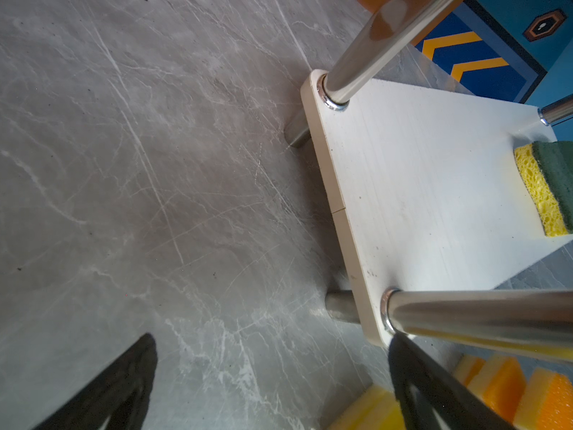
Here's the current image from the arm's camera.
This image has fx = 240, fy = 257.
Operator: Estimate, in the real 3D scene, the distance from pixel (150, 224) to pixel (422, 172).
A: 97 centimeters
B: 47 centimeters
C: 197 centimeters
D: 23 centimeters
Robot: D: 23 centimeters
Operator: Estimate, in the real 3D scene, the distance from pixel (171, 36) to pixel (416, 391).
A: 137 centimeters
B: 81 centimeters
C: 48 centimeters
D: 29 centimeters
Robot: D: 29 centimeters
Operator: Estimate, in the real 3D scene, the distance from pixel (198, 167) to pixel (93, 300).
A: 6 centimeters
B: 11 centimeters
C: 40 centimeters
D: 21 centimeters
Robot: B: 11 centimeters
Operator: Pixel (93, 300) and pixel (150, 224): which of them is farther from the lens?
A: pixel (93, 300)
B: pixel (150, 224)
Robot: B: pixel (150, 224)
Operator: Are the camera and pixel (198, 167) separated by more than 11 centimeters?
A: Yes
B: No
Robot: A: Yes
